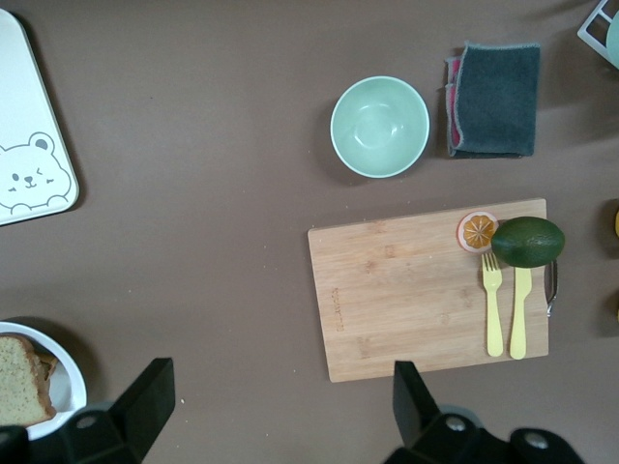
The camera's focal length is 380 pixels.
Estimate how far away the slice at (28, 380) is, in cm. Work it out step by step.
Real size ≈ 11.9 cm
Opposite edges: (28, 340), (28, 425)
Size in pixels = 425 − 340 = 85 px
Depth = focal length × real size ÷ size in pixels = 380 × 11.9 ÷ 85 = 53.2 cm
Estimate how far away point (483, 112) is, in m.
0.476
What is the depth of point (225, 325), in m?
0.566
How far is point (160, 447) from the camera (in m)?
0.609
